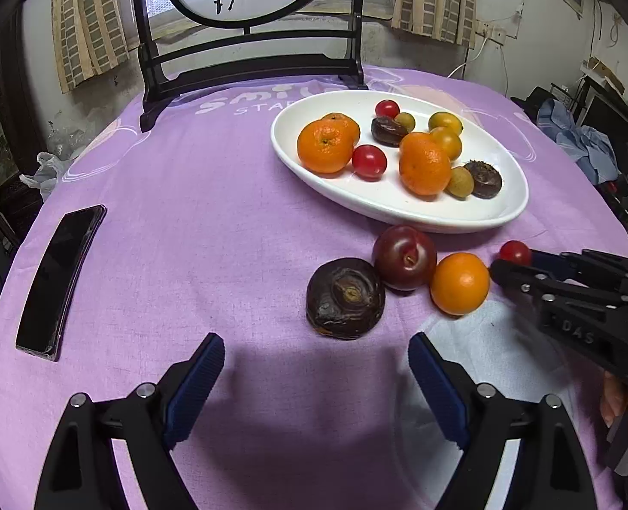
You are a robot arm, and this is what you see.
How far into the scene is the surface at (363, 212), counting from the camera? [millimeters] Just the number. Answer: 167
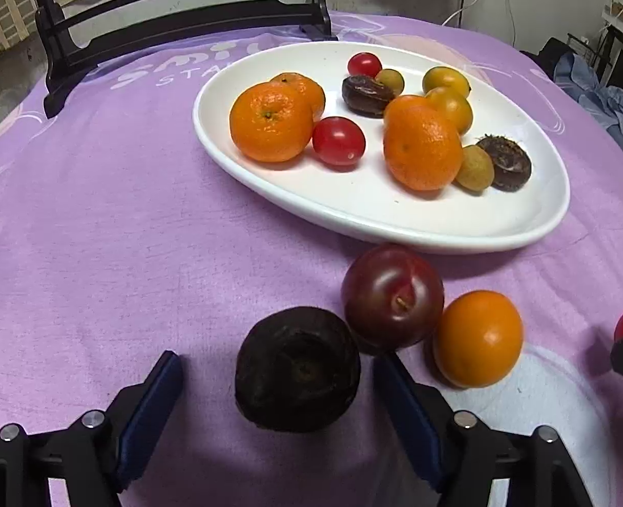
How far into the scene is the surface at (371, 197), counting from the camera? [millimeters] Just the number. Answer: 163
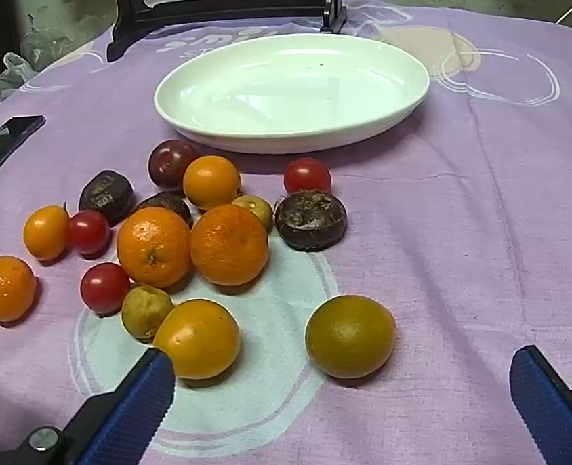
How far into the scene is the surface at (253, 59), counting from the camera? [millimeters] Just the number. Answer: 456
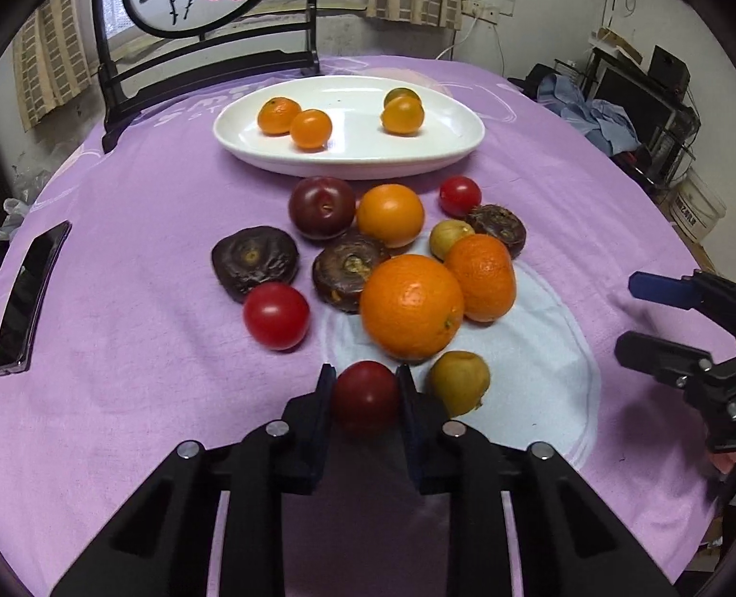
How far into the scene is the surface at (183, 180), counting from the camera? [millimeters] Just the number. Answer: 204
